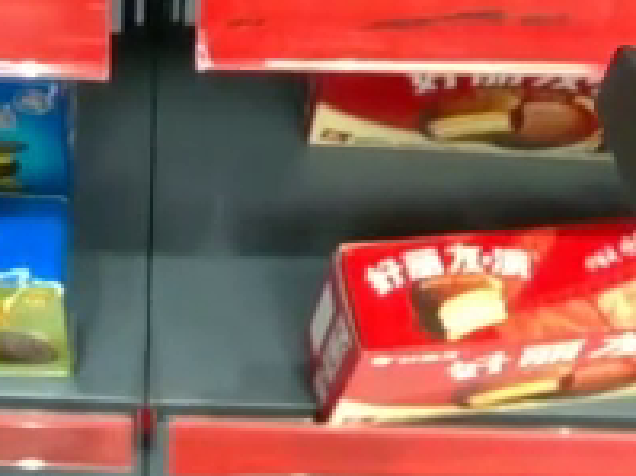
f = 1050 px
What's the distance from my viewpoint to the red box near (509, 321) in mm? Roughly is fine.

528

What's the distance from my viewpoint to pixel (349, 129) in mm? Roughly is fine.

663

What's the distance from my viewpoint to pixel (94, 167) in mm? Roughly is fine.

640

What's the distance from my viewpoint to pixel (183, 301) in mm? Roughly is fine.

616

What's the distance from my viewpoint to pixel (27, 391) in mm? Roughly is fine.

574

What's the distance from my viewpoint to pixel (417, 39) in mm? Roughly is fine.

255

Range to pixel (436, 461) in mm? Roughly is fine.

630

Where along the depth axis is pixel (519, 273), counting from the camera in mm? Roughly is fine.

537

